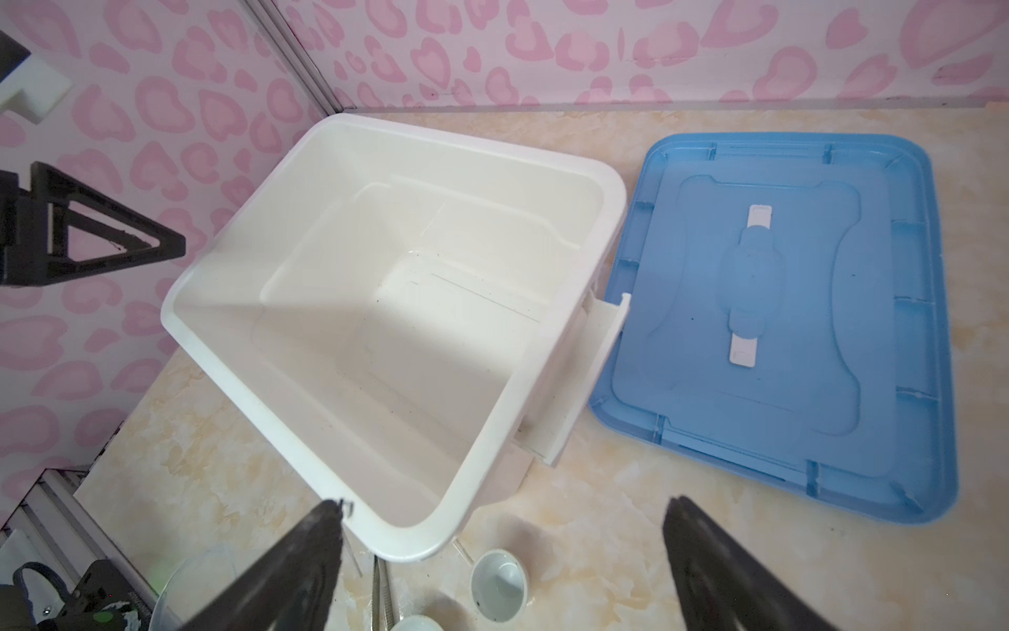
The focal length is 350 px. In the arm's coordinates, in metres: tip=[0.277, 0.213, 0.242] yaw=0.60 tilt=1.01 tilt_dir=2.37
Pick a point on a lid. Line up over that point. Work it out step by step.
Lid: at (775, 369)
Where the gripper would land: (585, 524)
Error right in the image ≈ 0.169 m
Error up in the image ≈ 0.104 m
Image right, in the arm's axes = (cos(yaw), sin(yaw)) = (cos(0.60), sin(0.60)) = (0.825, 0.565)
Image up, in the arm's axes = (-sin(yaw), cos(yaw)) = (-0.565, 0.825)
Move = error right × image right + error up × image up = 0.169 × (0.825, 0.565) + 0.104 × (-0.565, 0.825) = (0.081, 0.181) m
Target = tip + move = (0.277, 0.213) + (0.081, 0.181) = (0.358, 0.394) m
Distance to move = √(0.081² + 0.181²) = 0.198 m
Lined up to begin with (within 0.02 m)? 0.198 ≥ 0.02, so no
